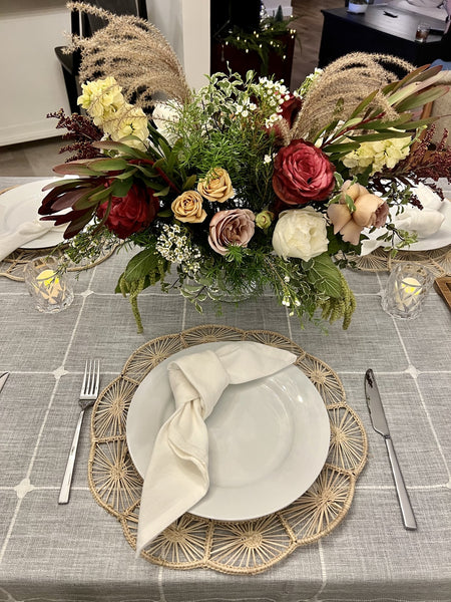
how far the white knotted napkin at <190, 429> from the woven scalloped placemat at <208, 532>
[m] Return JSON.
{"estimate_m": 0.13}
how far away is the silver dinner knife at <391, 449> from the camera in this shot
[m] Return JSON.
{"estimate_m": 0.91}
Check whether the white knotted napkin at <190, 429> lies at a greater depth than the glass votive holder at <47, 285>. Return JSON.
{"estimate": false}
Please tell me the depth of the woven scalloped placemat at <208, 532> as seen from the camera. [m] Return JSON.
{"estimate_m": 0.82}
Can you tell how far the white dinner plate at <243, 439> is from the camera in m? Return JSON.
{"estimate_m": 0.90}
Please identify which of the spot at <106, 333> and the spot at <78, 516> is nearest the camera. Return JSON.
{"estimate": "spot at <78, 516>"}
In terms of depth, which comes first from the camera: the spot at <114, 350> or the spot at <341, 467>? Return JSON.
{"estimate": "spot at <341, 467>"}
